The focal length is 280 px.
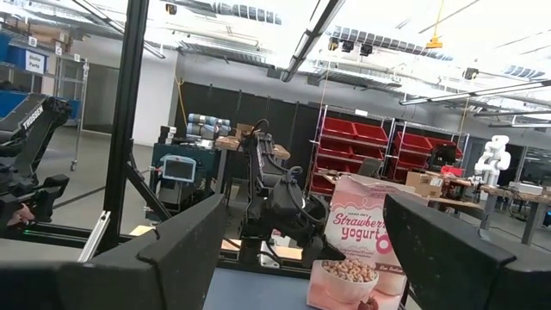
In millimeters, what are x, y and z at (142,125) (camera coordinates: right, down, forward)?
(-2158, -489, 4421)

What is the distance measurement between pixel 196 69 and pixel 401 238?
16.070 feet

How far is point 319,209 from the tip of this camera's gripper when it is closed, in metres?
0.49

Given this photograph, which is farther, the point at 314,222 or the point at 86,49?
the point at 86,49

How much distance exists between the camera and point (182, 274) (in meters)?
0.07

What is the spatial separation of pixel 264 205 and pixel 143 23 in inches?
19.22

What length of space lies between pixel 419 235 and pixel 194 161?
2.35 metres

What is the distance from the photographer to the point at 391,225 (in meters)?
0.10

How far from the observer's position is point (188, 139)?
2488 mm

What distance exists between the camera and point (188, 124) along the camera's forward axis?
2.44 m

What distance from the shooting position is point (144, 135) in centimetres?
442.4

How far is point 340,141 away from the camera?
367.7cm

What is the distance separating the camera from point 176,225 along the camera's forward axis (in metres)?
0.08

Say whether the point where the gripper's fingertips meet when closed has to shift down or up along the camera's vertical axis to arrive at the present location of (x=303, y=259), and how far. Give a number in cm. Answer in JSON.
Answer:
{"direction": "down", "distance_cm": 18.7}

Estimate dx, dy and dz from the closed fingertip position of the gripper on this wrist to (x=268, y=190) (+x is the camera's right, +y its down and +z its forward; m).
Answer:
(-0.032, 0.057, 0.498)

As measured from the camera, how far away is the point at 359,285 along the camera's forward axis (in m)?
0.57

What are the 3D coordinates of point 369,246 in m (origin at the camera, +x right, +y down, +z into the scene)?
(0.187, 0.185, 0.565)

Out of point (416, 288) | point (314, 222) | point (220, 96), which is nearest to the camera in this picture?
point (416, 288)

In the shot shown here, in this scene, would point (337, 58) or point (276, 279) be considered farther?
point (337, 58)

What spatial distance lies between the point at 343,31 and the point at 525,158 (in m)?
3.73

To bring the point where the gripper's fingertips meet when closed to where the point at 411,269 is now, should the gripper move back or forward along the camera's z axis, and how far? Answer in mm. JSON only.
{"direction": "back", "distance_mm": 22}

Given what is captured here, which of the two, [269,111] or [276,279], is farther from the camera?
[269,111]

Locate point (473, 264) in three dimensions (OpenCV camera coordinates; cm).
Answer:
(4.5, 2.5, 6.3)

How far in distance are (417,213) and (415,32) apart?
4086 mm

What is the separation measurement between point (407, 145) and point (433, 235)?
4.01 metres

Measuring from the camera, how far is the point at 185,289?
0.07 metres

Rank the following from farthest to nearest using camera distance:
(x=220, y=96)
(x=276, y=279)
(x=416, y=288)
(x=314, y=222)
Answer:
(x=220, y=96) → (x=276, y=279) → (x=314, y=222) → (x=416, y=288)
